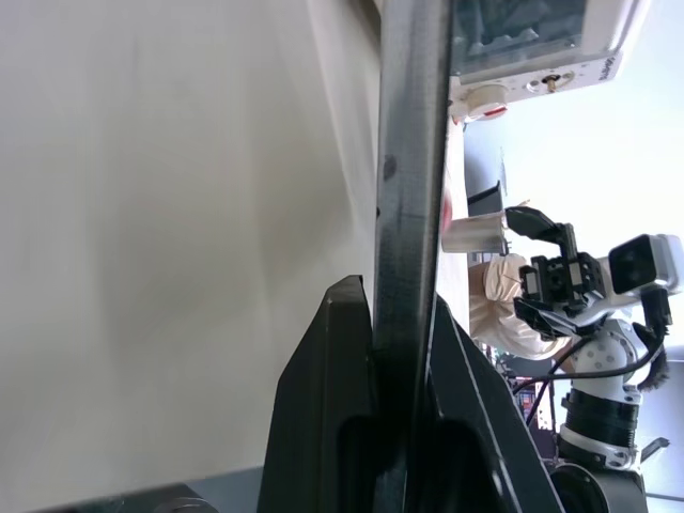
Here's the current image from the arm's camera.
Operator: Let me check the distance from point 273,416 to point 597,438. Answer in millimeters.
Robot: Around 401 millimeters, point to point.
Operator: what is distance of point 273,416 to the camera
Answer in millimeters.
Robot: Around 61 millimeters.
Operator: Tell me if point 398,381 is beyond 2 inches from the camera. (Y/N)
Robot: Y
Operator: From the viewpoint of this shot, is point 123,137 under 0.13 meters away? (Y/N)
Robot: Y
